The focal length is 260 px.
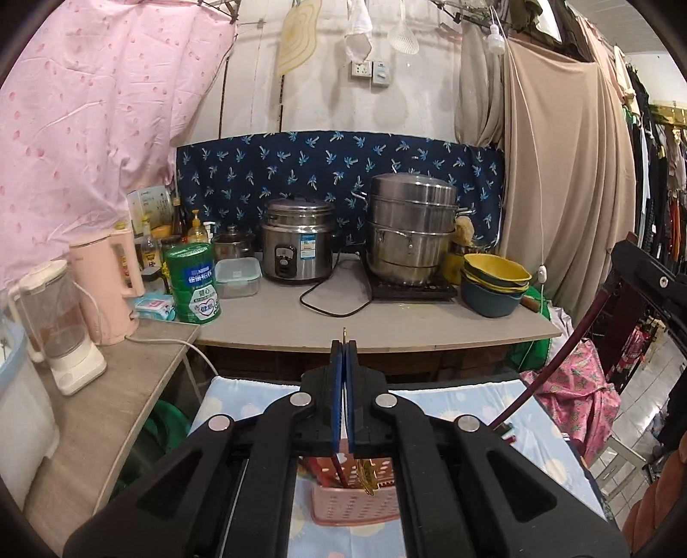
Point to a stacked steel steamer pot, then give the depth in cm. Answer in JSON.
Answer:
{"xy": [412, 228], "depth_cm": 70.4}

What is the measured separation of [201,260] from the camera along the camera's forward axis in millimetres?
551

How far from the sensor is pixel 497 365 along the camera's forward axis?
2.636 ft

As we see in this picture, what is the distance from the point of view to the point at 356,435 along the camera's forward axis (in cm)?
6.6

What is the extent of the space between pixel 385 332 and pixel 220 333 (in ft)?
1.33

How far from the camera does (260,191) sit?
3.288 feet

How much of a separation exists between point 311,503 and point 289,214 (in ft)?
2.38

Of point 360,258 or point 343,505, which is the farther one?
point 360,258

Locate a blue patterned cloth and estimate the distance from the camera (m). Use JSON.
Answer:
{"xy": [455, 404], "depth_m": 0.440}

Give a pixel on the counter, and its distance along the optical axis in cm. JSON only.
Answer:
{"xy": [430, 326], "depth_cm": 66.5}

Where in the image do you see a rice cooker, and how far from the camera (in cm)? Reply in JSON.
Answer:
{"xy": [299, 247], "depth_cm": 79.1}

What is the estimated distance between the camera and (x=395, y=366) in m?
0.73

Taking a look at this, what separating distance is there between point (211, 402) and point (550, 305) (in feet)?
3.92

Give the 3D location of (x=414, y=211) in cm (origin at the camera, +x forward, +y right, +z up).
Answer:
(68.6, 19.2, 18.2)

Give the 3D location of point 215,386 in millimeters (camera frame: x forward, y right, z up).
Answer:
(436, -249, -208)

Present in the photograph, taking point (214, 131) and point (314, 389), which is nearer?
point (314, 389)

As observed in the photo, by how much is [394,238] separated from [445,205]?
17.8 cm

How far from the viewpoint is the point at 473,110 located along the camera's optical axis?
909 millimetres

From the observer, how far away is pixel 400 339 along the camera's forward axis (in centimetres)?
60.8

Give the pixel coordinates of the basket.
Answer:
(357, 507)

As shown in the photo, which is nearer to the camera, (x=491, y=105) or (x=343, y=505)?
(x=343, y=505)

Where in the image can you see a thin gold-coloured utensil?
(345, 333)

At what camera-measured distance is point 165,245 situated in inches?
30.27
